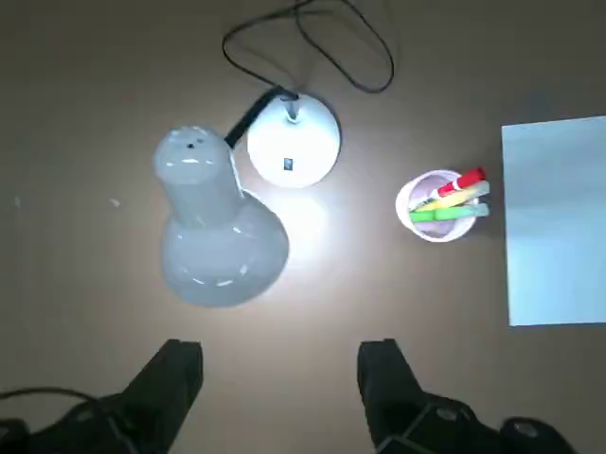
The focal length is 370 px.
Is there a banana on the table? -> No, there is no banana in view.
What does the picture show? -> A lit white desk lamp, a cup of markers and a pale blue sheet sit on a plain surface, with two black gripper parts at the bottom edge.
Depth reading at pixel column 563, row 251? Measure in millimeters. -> 531 mm
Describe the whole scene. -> A camera looks down on a plain brownish surface where a white desk lamp with a black cord casts a bright spot of light. To the right are a small light-coloured cup holding colourful markers and a pale blue sheet cut off by the edge of the view. Two dark gripper parts reach in from the bottom, with nothing held between them.
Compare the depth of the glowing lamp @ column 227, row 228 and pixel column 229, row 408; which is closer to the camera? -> The glowing lamp @ column 227, row 228
